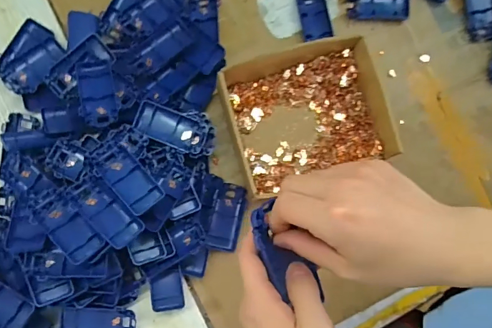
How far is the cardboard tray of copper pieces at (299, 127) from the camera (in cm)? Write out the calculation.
Edge pixels: (226, 130), (379, 80)
Physical size ≈ 22.8 cm
Size in the image = √((379 - 226)² + (130 - 80)²) = 161 px
Focal length ≈ 420 px
Distance from the camera = focal length · physical size / size in the image = 420 · 22.8 / 161 = 59.5 cm
